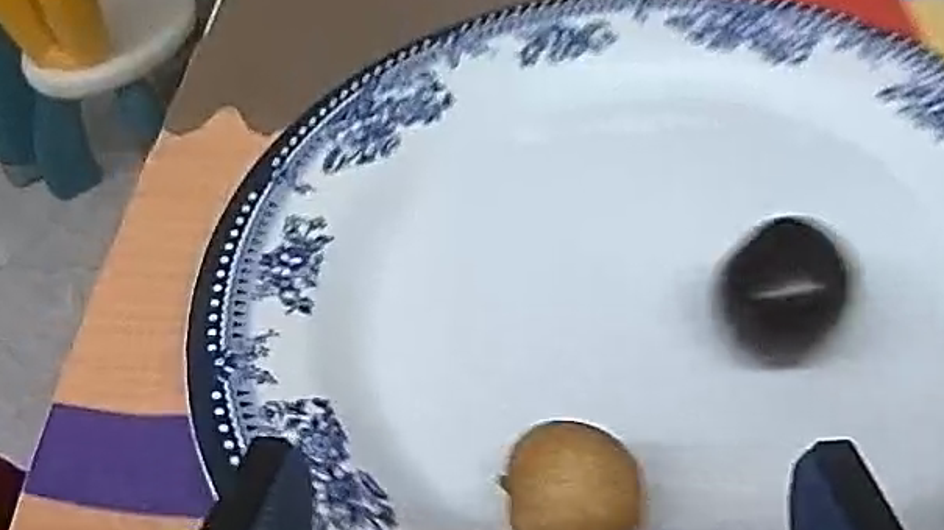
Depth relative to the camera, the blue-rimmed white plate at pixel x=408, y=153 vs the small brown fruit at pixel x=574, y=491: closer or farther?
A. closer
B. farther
B
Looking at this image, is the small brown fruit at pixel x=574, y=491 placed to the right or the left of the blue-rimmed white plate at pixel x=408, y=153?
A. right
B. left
A
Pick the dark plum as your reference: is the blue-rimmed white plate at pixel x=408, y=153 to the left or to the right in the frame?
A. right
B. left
B
